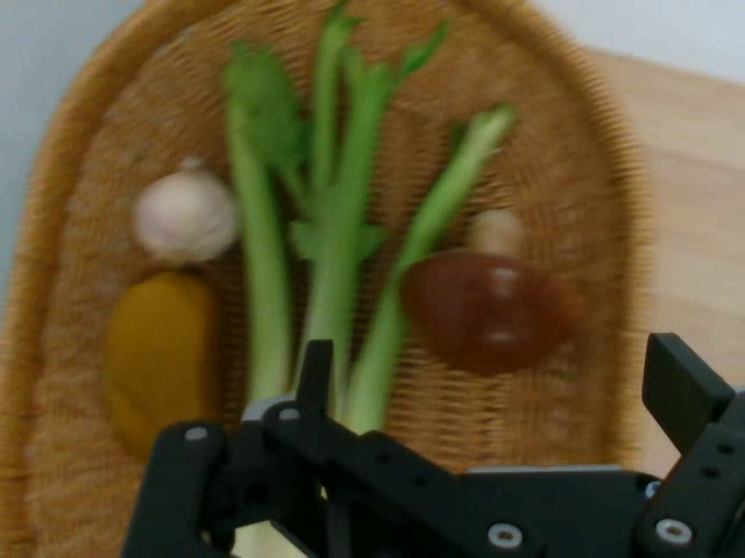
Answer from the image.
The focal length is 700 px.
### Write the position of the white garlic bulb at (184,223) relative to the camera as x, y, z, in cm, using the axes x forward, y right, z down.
33.1, -8.8, -2.6

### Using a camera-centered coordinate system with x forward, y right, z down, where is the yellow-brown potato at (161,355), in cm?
32.2, -9.7, 3.5

